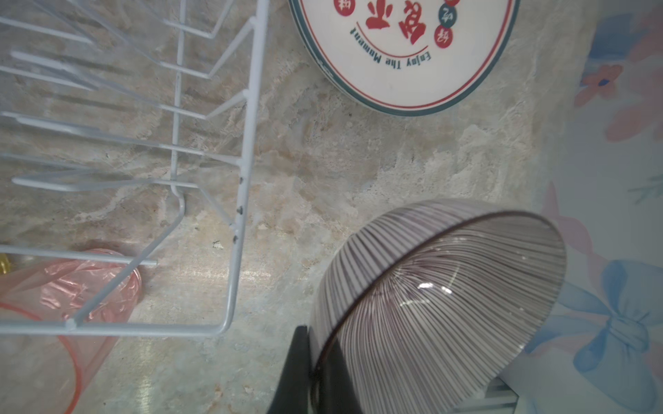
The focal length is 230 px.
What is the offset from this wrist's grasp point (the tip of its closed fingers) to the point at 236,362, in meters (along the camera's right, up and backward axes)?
(-0.078, -0.098, -0.144)

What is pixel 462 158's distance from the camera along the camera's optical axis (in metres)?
0.250

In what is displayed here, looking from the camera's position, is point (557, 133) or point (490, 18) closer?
point (490, 18)

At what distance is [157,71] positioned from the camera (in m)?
0.180

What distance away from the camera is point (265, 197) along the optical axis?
0.704 feet

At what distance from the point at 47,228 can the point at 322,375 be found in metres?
0.244

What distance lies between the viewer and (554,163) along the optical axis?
278mm

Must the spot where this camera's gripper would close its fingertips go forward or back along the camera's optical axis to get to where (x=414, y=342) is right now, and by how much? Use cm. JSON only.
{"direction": "forward", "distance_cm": 4.0}

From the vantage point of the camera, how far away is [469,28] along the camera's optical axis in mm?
209

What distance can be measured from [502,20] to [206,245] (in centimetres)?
32.0

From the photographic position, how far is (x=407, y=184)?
0.242 meters

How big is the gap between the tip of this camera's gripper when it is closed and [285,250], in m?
0.136

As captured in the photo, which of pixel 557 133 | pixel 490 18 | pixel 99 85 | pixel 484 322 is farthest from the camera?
pixel 557 133

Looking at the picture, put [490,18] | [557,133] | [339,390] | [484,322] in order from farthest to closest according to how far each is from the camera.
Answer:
1. [557,133]
2. [490,18]
3. [484,322]
4. [339,390]

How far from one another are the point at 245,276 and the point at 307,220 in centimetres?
7.7

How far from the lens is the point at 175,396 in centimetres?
23.1

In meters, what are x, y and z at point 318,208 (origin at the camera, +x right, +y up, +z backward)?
(0.004, -0.001, -0.227)

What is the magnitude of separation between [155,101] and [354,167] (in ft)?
0.551

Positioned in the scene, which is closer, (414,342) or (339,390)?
(339,390)

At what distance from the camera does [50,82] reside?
16.7 centimetres

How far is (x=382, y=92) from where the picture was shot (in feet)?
0.649

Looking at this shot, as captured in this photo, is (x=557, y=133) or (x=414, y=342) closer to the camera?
(x=414, y=342)

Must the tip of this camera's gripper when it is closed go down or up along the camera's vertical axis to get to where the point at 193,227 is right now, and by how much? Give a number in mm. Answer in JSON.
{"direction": "up", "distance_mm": 34}

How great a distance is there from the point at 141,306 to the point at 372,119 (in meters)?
0.266

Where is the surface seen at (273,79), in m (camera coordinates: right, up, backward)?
(-0.035, 0.102, -0.197)

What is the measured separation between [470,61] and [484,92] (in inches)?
2.00

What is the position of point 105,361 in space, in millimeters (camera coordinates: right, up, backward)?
(-190, -132, -211)
